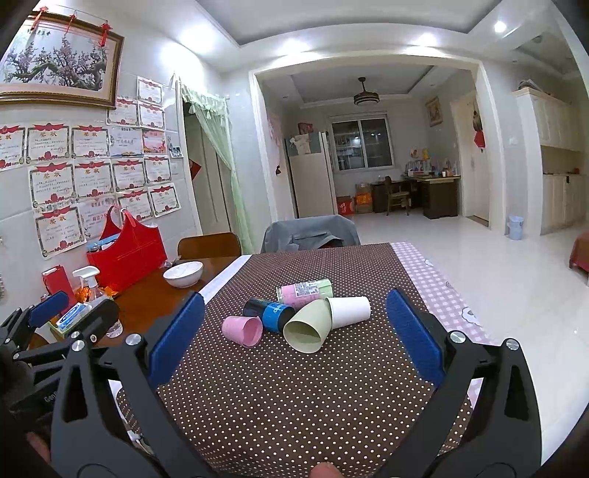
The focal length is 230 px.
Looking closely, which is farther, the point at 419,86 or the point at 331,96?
the point at 331,96

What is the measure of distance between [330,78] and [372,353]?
4.144 meters

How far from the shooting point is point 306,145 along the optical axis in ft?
13.076

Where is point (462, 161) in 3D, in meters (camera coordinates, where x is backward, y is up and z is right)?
(-3.053, 1.174, 2.893)

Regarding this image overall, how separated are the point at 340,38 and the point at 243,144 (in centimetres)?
177.0

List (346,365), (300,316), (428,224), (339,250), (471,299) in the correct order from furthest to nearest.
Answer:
(428,224) > (471,299) > (339,250) > (300,316) > (346,365)

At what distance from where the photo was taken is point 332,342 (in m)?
0.405

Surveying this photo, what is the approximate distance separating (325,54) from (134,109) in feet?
7.168

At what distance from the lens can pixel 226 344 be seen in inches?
17.11

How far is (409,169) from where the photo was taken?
4.673m

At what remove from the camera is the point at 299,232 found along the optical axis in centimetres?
122.5

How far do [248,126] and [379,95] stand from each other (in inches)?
134.14

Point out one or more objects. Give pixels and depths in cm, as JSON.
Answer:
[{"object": "pink-and-green cup", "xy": [306, 292], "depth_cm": 50.9}, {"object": "fridge", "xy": [311, 177], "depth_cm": 410.5}]

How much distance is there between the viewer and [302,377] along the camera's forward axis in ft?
1.077

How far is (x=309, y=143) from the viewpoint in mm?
3970

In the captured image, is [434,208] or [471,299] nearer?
[471,299]

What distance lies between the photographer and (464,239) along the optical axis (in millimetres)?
2414

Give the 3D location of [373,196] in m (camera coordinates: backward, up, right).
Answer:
(-4.800, 0.703, 1.715)
